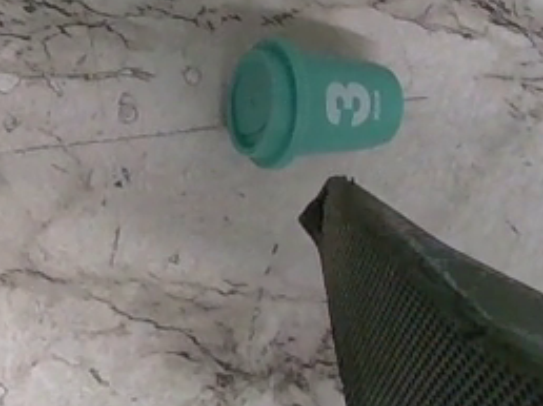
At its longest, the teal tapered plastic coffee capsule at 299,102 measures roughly 4.7cm.
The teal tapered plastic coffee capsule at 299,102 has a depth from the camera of 21.7cm.
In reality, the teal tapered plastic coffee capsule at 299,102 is 2.9cm wide.
